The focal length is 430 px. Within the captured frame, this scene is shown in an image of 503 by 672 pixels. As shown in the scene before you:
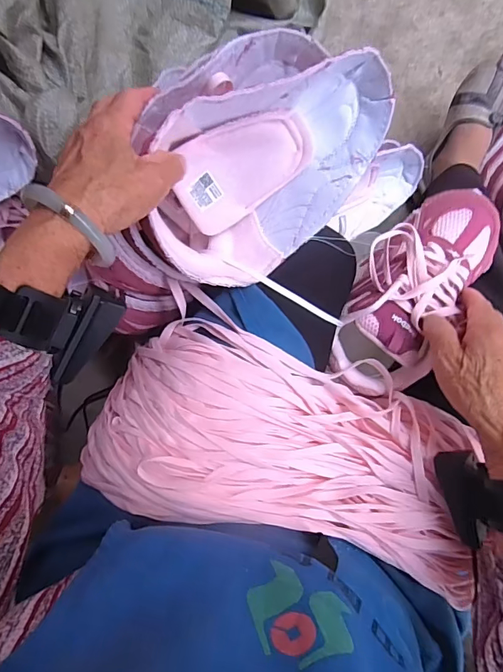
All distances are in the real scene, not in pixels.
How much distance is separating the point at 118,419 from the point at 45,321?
0.14m

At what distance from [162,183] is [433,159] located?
58.9 centimetres

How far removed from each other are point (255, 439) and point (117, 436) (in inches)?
4.62

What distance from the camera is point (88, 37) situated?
19.79 inches

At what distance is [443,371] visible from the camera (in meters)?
0.34

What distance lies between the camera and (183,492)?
34.1cm

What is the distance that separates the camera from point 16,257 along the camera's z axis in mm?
249

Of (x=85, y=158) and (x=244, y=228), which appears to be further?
(x=244, y=228)

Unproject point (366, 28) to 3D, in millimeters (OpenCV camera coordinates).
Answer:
(205, -547, 771)

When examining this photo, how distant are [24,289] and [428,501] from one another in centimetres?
35.6

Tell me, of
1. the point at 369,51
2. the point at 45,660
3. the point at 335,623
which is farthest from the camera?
the point at 369,51

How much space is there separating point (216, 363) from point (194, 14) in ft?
1.47

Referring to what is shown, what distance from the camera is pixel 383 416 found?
38.9cm

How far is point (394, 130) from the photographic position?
0.79 m

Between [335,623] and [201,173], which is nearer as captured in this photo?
[335,623]

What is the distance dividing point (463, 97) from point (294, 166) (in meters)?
0.46

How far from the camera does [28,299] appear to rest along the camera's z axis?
254 mm

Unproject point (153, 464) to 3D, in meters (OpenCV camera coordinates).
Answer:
(-0.077, 0.100, 0.338)

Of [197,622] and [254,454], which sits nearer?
[197,622]

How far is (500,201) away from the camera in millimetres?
674

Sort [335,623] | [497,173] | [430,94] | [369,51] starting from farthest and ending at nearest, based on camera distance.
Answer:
[430,94] → [497,173] → [369,51] → [335,623]

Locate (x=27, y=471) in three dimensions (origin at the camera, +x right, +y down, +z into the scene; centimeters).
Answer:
(-14.5, 8.7, 28.0)

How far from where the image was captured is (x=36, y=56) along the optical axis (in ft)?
1.54
